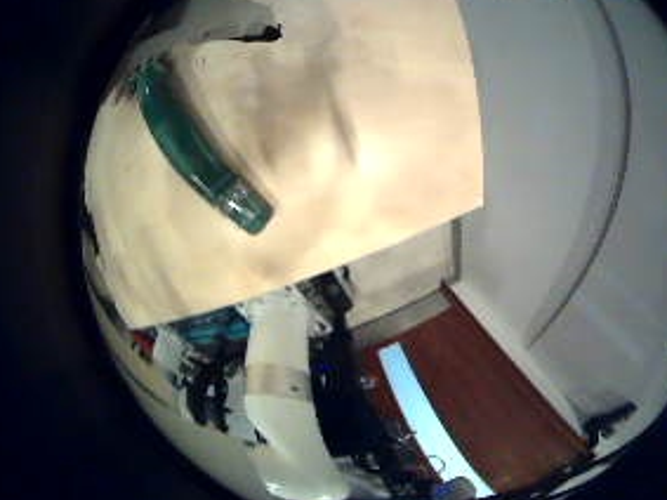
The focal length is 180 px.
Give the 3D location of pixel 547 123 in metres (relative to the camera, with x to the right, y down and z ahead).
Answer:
(0.563, -0.334, 0.150)

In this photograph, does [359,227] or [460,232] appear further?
[460,232]

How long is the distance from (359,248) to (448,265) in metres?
1.30

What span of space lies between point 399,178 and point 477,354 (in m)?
1.34

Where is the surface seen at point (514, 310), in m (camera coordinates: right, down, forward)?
(0.959, 0.417, 0.640)

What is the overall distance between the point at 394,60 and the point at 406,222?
0.19 meters

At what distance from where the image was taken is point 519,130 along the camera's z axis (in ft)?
0.85

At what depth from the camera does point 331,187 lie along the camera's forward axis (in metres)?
0.18

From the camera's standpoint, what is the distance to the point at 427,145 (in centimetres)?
15.0

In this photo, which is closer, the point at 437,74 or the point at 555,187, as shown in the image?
the point at 437,74

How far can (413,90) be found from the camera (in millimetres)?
117

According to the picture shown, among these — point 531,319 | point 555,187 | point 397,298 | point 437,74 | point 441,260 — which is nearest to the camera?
point 437,74

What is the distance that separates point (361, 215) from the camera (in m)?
0.20

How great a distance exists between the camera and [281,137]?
0.15 metres

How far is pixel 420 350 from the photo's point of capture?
1.13 metres

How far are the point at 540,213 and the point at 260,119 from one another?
0.79 m

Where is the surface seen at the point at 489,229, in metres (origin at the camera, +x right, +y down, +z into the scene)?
(0.767, -0.070, 0.654)

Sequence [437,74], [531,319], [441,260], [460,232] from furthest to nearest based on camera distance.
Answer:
[441,260] → [460,232] → [531,319] → [437,74]

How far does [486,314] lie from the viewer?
0.90 meters

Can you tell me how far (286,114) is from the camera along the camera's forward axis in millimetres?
136

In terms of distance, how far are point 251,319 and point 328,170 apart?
11.89 inches

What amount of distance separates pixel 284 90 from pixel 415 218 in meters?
0.20
